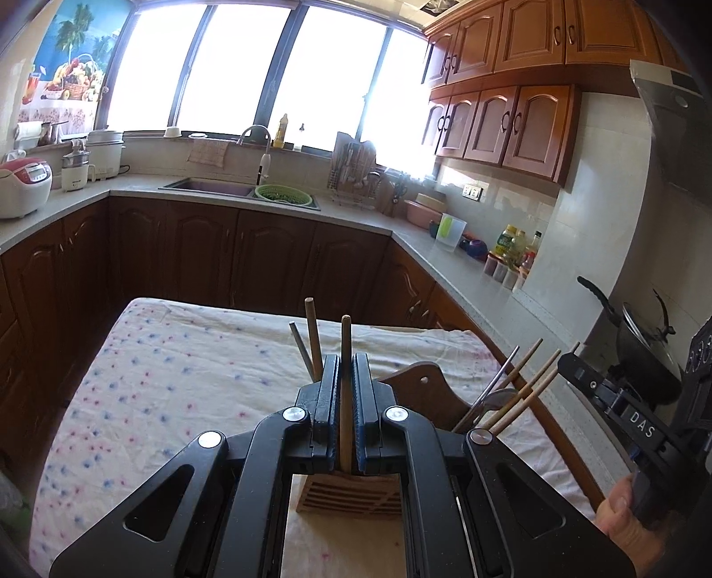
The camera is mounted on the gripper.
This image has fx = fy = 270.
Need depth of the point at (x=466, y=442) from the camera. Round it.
approximately 0.07 metres
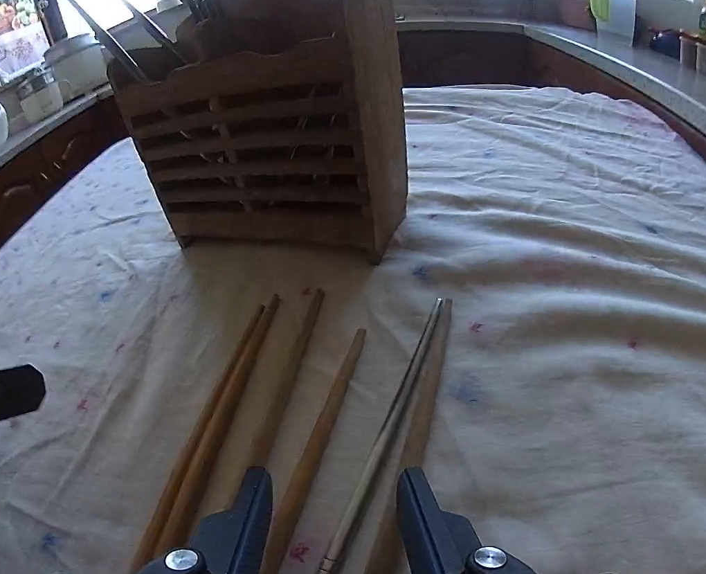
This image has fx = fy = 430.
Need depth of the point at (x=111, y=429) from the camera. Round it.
approximately 0.16 metres
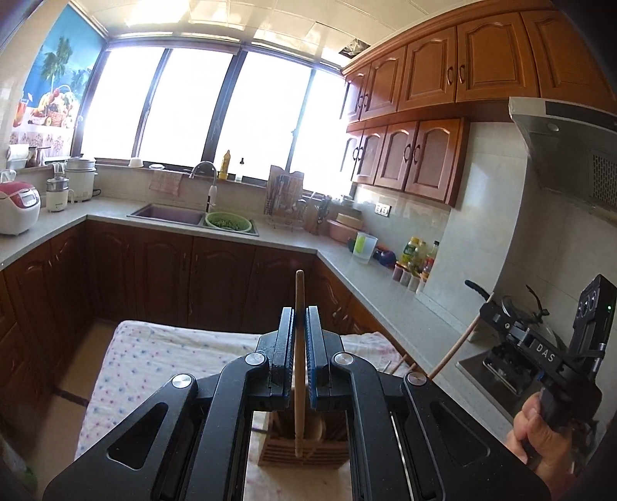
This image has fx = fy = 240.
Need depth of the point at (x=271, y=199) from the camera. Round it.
approximately 1.61 metres
